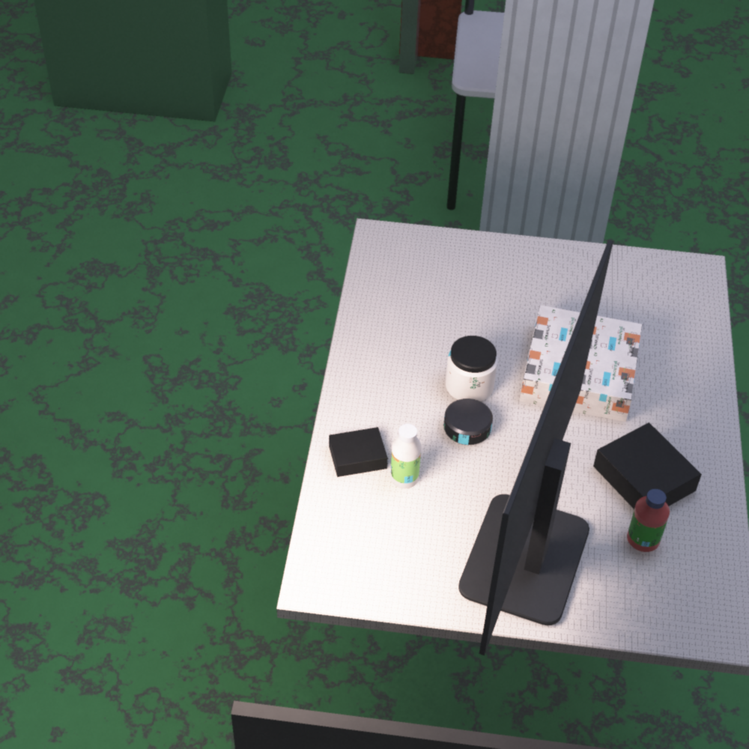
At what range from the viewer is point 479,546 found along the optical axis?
82.51 inches

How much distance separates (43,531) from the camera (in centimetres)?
317.8

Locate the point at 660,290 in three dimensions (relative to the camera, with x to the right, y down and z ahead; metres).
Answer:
(0.563, -0.164, 2.528)

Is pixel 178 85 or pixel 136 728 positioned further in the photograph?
pixel 178 85

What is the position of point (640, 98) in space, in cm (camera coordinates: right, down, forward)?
(92.4, -95.8, 446.7)

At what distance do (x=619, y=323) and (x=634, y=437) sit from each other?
0.856ft

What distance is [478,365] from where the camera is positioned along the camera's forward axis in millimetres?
2252

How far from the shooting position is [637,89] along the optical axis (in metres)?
4.50

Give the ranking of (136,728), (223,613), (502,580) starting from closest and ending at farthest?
(502,580)
(136,728)
(223,613)

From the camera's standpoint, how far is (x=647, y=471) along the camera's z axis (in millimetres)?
2161

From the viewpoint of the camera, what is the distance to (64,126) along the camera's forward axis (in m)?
4.27

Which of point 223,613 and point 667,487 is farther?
point 223,613

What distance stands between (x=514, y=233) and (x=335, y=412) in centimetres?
142.6

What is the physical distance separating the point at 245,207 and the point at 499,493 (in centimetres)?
207.3

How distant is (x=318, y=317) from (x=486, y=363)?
149.8cm

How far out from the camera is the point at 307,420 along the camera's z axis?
3442 millimetres

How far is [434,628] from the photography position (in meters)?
2.01
